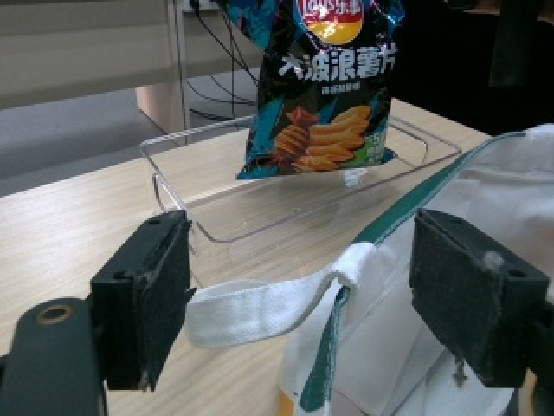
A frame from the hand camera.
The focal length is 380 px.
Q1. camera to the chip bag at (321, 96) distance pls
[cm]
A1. Depth: 31.2 cm.

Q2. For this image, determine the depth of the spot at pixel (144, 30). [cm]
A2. Roughly 138.9 cm from the viewpoint.

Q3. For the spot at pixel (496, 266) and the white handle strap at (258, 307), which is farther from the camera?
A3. The white handle strap at (258, 307) lies farther out.

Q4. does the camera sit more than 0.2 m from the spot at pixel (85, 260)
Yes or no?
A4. Yes.

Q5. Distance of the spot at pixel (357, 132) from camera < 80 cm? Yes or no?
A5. Yes.

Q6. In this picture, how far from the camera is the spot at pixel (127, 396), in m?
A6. Looks like 0.229 m.

